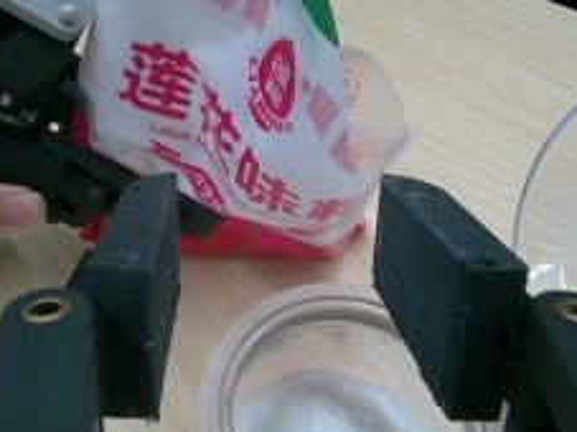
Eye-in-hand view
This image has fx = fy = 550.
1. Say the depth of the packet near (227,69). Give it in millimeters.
176 mm.
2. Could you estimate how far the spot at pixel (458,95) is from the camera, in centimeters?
40.9 cm.
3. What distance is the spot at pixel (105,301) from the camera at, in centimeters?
7.3 cm.
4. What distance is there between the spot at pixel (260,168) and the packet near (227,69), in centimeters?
3.7 cm.
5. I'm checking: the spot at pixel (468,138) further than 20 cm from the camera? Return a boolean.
True
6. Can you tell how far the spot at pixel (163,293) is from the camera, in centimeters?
8.3 cm.
